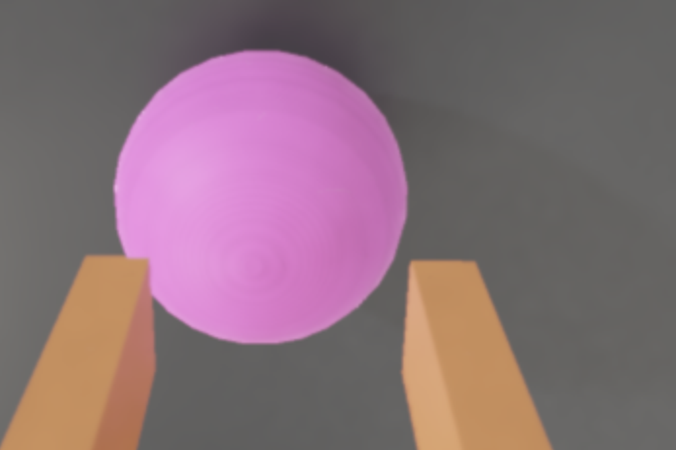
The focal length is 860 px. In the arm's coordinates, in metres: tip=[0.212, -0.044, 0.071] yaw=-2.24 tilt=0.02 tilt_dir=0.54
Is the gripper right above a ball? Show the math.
Ball: at (262, 195)
Going straight down, the gripper lands at: (282, 255)
Gap right in the image ≈ -0.004 m
Gap up in the image ≈ 0.010 m
Image right, in the arm's axes = (cos(yaw), sin(yaw)) = (cos(-2.24), sin(-2.24)) = (-0.620, -0.784)
Image up, in the arm's axes = (-sin(yaw), cos(yaw)) = (0.784, -0.620)
Move = gap right × image right + gap up × image up = -0.004 × (-0.620, -0.784) + 0.010 × (0.784, -0.620) = (0.010, -0.003) m
New position = tip + move = (0.212, -0.044) + (0.010, -0.003) = (0.222, -0.047) m
Distance to move = √(0.010² + (-0.003)²) = 0.010 m
Lined up (within 0.02 m)? 0.010 < 0.02, so yes
